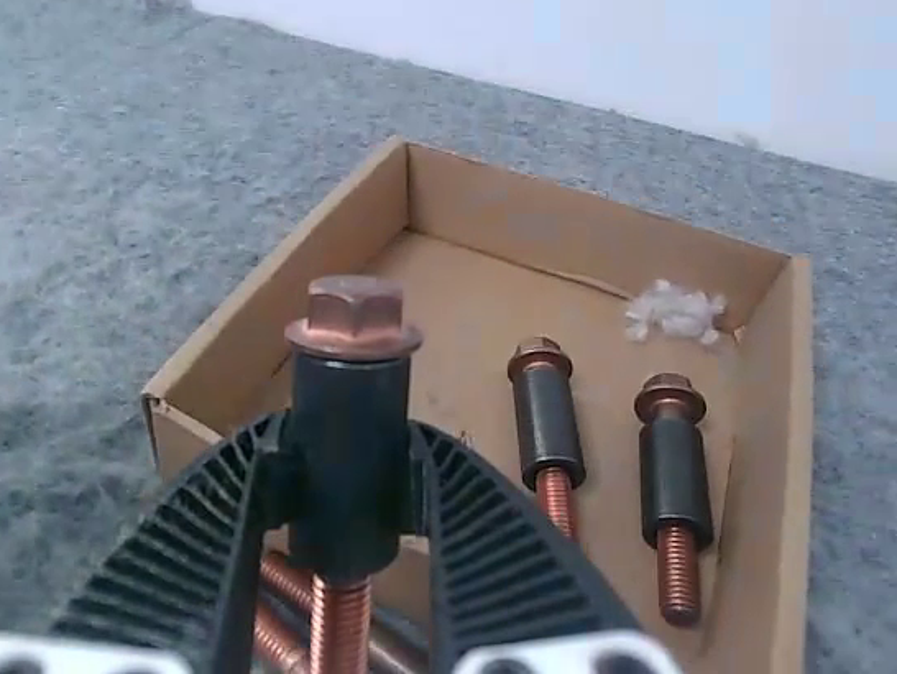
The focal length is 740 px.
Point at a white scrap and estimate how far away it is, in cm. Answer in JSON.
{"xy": [669, 308], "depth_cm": 26.8}
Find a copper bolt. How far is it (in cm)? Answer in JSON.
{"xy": [275, 641], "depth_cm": 17.8}
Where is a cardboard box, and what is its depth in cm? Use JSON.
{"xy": [501, 255], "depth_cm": 30.1}
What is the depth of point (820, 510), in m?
0.22
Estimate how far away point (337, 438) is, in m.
0.11
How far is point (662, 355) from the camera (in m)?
0.26
